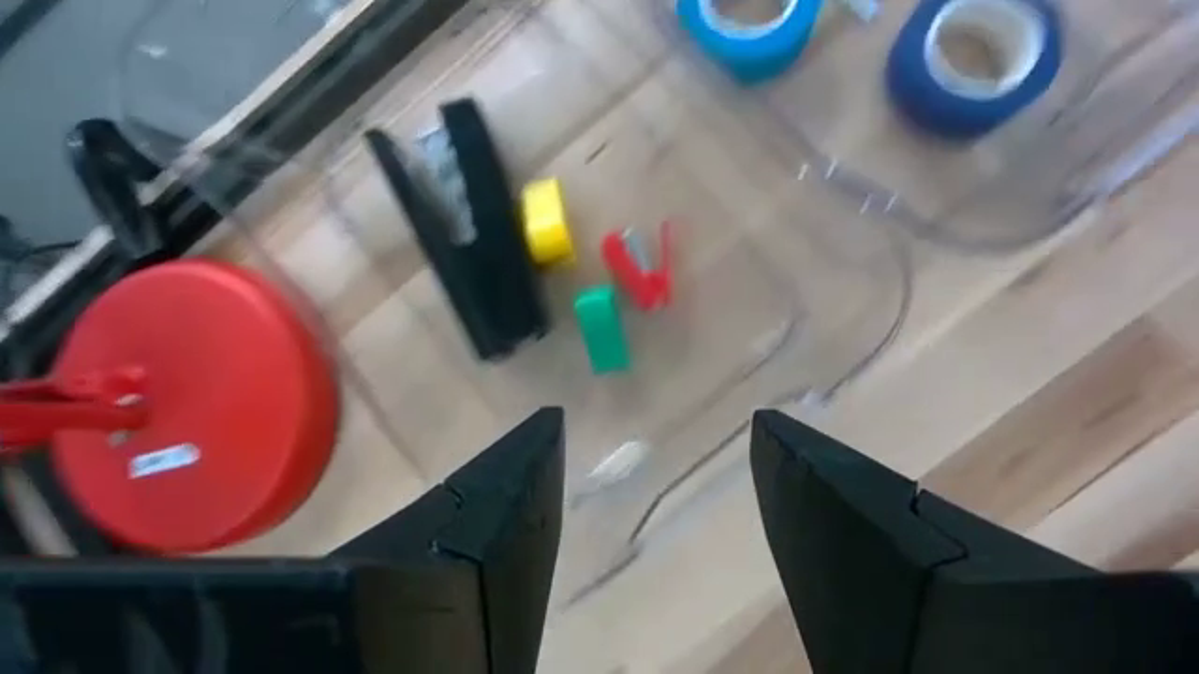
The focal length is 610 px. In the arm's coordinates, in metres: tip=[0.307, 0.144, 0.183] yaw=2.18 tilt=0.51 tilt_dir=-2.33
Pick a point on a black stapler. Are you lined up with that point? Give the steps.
Black stapler: pixel (465, 223)
Going straight down, the gripper lands at: (670, 438)
Error right in the image ≈ -0.091 m
Error up in the image ≈ 0.098 m
Image right, in the arm's axes = (cos(yaw), sin(yaw)) = (cos(2.18), sin(2.18)) = (-0.572, 0.820)
Image up, in the arm's axes = (-sin(yaw), cos(yaw)) = (-0.820, -0.572)
Move = error right × image right + error up × image up = -0.091 × (-0.572, 0.820) + 0.098 × (-0.820, -0.572) = (-0.028, -0.131) m
Target = tip + move = (0.307, 0.144) + (-0.028, -0.131) = (0.279, 0.013) m
Distance to move = √((-0.028)² + (-0.131)²) = 0.134 m
Lined up (within 0.02 m)? 0.134 ≥ 0.02, so no
